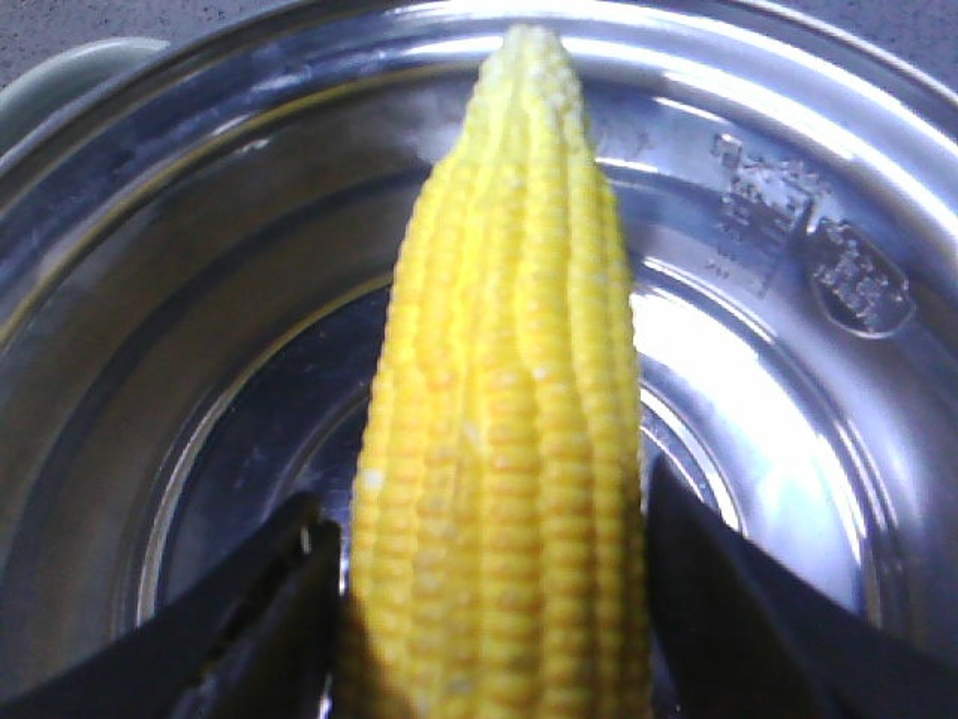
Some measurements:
The gap between the jaw tips and the corn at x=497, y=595 is about 3 cm.
